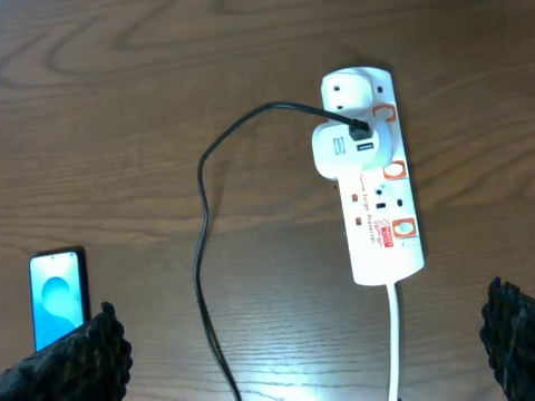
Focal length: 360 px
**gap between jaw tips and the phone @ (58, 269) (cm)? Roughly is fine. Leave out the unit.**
43

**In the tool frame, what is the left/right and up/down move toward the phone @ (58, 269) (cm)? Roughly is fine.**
left by 28; down by 18

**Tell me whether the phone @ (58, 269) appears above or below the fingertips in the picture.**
above

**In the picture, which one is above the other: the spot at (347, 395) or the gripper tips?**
the gripper tips

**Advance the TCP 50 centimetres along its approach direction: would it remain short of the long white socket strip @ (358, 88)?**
nope

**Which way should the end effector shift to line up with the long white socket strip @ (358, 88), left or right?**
right

